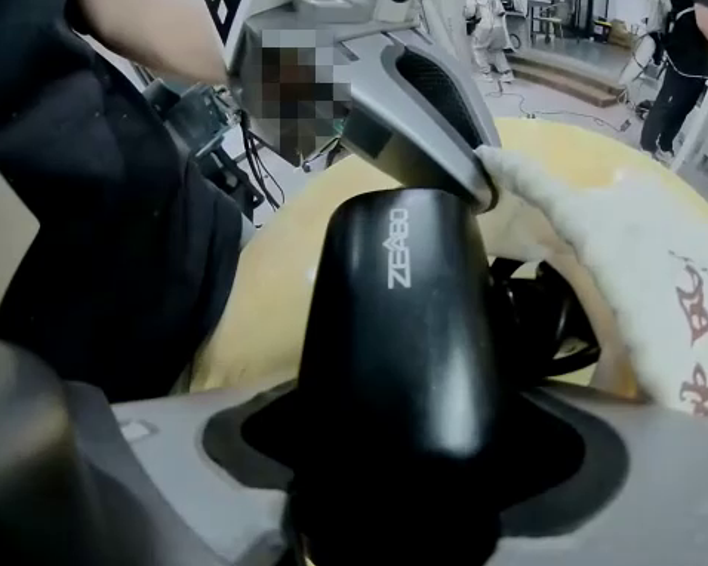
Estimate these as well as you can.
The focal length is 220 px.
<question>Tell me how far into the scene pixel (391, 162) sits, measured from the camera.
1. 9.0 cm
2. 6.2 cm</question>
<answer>1</answer>
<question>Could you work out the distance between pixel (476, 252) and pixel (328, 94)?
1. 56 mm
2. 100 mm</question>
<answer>2</answer>
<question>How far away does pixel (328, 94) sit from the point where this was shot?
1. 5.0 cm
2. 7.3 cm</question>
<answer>2</answer>
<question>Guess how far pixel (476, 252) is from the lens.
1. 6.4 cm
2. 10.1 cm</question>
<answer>2</answer>
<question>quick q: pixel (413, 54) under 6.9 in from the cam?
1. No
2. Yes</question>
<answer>2</answer>
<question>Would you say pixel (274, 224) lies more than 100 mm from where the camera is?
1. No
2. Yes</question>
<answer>2</answer>
